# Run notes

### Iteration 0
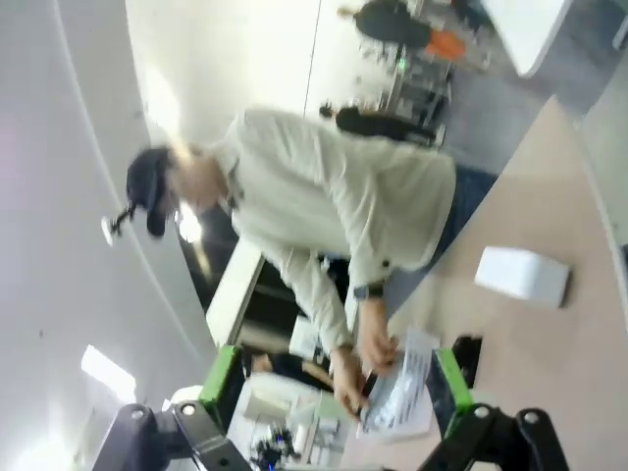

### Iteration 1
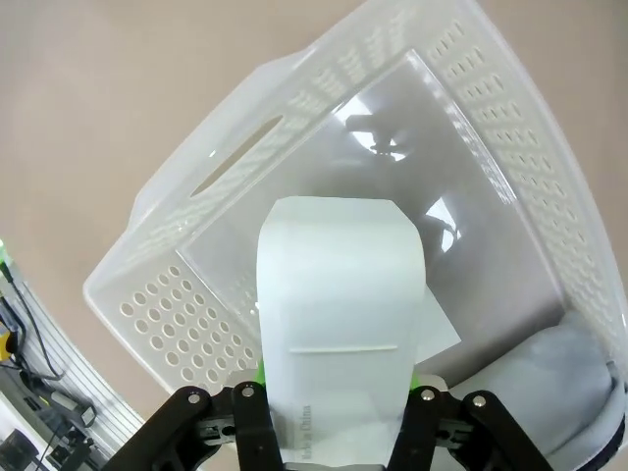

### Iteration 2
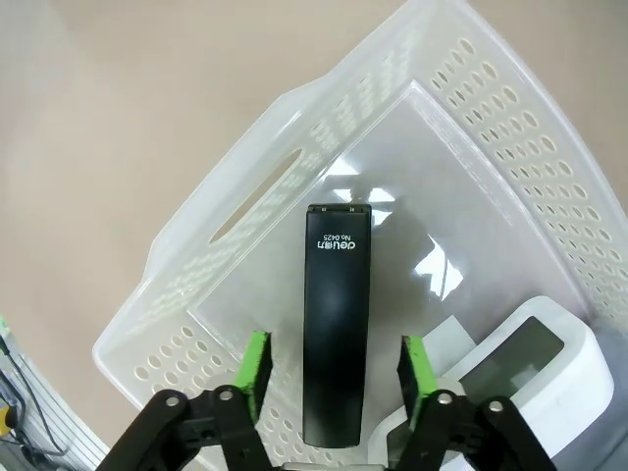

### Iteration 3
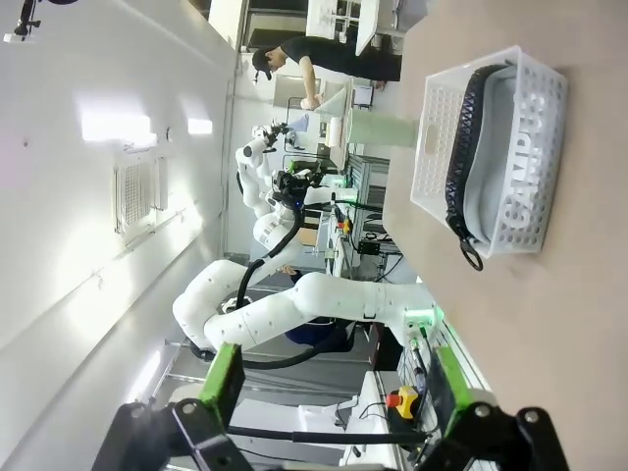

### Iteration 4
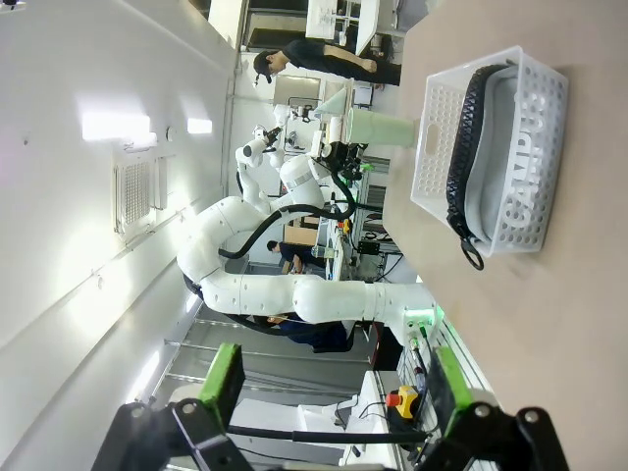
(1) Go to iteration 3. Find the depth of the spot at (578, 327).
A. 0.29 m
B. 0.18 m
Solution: A
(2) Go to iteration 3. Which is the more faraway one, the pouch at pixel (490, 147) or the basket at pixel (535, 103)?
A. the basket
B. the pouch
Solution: B
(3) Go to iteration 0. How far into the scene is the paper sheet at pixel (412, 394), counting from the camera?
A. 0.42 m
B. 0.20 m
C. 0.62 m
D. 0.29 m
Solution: C
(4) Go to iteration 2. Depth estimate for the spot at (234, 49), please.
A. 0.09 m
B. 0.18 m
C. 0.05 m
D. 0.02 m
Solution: B
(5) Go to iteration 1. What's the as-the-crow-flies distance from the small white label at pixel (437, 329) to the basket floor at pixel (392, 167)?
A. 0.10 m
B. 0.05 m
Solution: A
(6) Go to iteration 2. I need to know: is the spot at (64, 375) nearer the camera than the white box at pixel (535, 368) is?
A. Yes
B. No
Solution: B
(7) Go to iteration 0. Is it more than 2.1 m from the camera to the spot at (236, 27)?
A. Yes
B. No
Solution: A
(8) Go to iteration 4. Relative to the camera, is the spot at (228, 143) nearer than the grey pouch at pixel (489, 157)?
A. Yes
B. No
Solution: B
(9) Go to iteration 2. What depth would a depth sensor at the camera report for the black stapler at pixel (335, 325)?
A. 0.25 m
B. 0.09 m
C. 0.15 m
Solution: C
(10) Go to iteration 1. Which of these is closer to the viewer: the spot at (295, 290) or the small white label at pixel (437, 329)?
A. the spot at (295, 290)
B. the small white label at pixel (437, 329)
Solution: A
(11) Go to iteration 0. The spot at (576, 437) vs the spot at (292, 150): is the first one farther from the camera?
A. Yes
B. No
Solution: B
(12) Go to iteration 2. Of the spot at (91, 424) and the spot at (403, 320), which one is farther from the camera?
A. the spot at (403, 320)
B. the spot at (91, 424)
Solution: B
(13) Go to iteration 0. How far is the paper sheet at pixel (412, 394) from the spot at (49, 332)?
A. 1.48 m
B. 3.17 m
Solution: B
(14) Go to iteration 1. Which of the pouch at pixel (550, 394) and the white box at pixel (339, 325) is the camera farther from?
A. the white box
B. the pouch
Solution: B
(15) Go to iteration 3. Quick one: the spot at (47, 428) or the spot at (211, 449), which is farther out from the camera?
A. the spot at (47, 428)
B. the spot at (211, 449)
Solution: A
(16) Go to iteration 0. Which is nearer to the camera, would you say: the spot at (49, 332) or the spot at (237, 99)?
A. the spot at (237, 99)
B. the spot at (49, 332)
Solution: B
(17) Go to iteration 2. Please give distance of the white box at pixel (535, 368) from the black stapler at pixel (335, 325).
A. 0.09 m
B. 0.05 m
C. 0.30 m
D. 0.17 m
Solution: A
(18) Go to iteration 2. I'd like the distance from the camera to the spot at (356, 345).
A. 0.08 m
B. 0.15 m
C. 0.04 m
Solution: B
